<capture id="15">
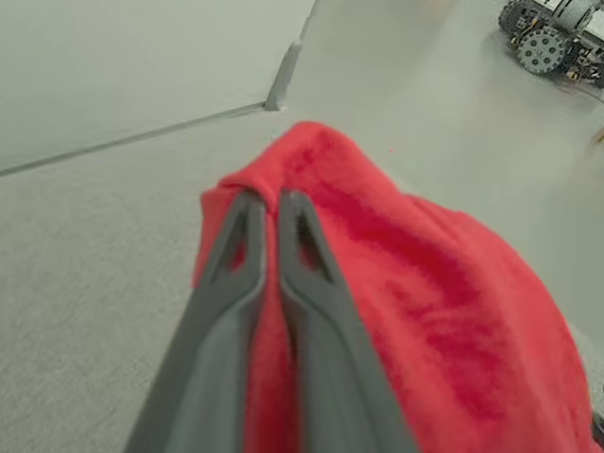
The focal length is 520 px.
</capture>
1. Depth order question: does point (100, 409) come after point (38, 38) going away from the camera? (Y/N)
N
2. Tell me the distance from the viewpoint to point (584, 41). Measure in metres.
2.39 meters or so.
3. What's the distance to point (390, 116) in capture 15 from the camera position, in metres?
Point (390, 116) in capture 15 sits about 1.69 meters away.
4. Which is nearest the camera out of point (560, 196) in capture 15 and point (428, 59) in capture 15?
Point (560, 196) in capture 15, it seems.
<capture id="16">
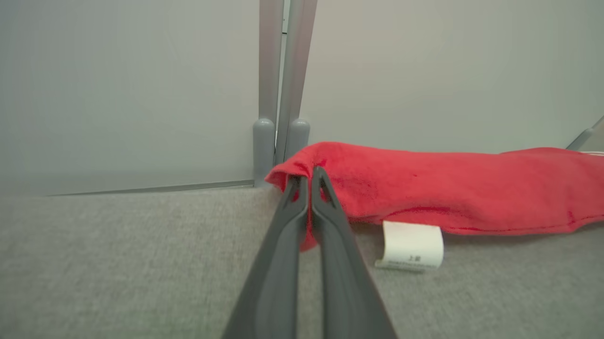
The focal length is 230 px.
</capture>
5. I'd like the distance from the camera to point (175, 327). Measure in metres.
0.08 meters from the camera.
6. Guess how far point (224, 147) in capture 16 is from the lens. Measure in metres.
About 0.45 meters from the camera.
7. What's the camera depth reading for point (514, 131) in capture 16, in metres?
Around 0.58 meters.
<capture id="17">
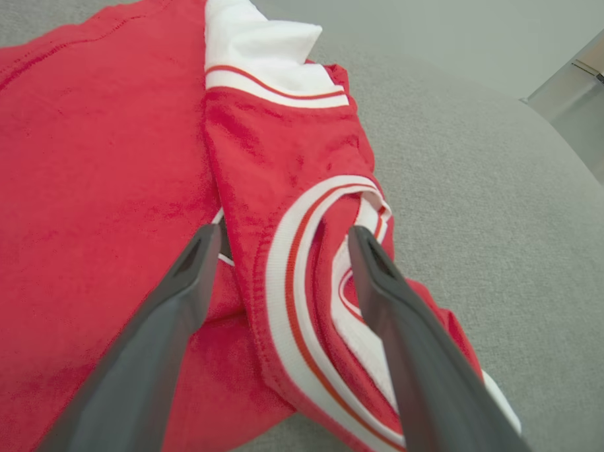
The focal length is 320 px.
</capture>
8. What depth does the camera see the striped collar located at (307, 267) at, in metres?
Around 0.14 meters.
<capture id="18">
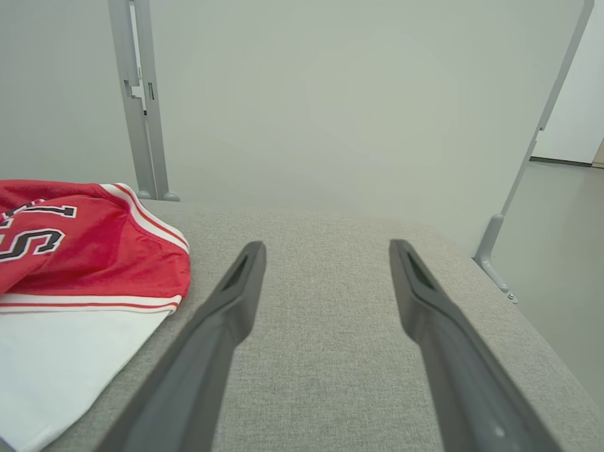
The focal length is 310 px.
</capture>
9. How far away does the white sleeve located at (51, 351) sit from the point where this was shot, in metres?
0.23 meters, roughly.
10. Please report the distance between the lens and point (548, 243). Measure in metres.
It's roughly 1.75 meters from the lens.
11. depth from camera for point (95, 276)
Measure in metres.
Estimated at 0.29 meters.
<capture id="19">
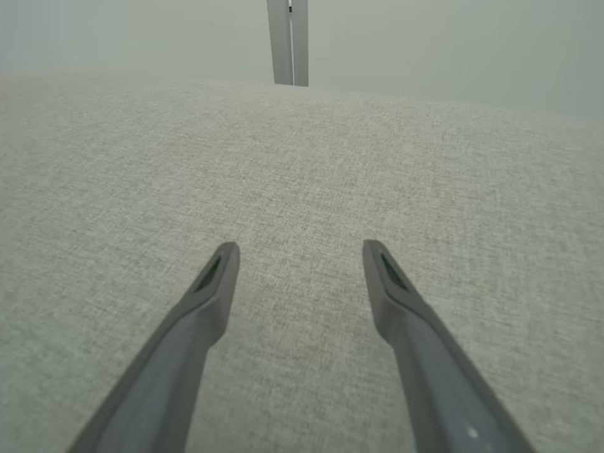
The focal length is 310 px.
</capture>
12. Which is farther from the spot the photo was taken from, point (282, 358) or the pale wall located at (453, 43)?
The pale wall located at (453, 43), by depth.
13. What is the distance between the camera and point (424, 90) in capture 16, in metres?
Around 0.45 meters.
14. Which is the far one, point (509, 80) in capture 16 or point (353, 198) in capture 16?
Point (509, 80) in capture 16, I'd say.
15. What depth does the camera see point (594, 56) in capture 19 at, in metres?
It's 0.46 meters away.
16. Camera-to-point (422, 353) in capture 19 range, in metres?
Looks like 0.07 meters.
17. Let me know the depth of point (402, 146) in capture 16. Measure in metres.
The camera is 0.54 meters from point (402, 146) in capture 16.
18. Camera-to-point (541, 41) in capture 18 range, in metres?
The depth is 0.70 meters.
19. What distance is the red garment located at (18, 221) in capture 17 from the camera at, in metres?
Approximately 0.13 meters.
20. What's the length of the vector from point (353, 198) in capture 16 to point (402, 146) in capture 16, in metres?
Looks like 0.45 meters.
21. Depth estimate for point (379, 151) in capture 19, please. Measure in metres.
0.19 meters from the camera.
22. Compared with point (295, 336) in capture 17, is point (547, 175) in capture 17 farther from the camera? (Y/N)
Y
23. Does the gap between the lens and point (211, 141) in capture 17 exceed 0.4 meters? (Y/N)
N
